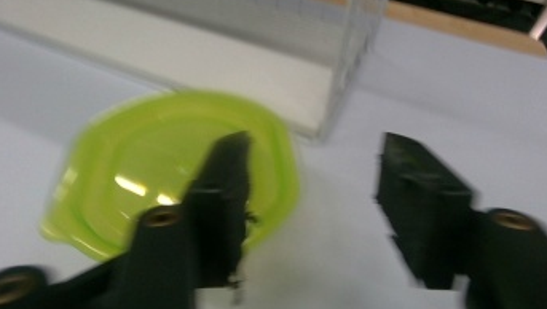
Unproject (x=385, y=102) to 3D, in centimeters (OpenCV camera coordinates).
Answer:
(9.5, -4.4, 29.1)

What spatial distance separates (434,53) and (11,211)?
1.227 feet

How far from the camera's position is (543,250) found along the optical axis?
6.0cm

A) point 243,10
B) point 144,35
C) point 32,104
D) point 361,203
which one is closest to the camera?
point 361,203

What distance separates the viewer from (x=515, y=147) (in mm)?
264

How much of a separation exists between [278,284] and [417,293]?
7.5cm

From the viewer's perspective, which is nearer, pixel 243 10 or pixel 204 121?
pixel 204 121

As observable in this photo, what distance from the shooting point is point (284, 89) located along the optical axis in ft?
0.899

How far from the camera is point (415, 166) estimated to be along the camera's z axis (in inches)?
3.15

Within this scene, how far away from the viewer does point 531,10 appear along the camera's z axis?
1517mm

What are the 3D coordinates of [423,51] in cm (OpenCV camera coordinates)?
(15.3, -10.5, 34.7)

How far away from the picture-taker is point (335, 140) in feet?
0.849

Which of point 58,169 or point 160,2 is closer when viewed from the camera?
point 58,169

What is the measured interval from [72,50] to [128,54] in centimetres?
5.4

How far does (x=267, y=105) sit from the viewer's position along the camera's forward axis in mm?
261

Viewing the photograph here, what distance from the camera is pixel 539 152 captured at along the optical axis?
26.2cm

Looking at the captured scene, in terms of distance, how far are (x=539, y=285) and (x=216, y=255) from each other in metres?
0.059

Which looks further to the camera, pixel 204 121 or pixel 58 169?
pixel 58 169

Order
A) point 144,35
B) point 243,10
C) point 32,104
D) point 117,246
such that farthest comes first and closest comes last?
point 243,10
point 144,35
point 32,104
point 117,246

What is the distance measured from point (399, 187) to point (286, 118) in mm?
175

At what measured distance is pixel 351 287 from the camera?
187mm

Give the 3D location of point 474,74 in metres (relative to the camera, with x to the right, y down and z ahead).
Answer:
(0.194, -0.078, 0.326)

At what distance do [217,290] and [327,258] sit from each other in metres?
0.063
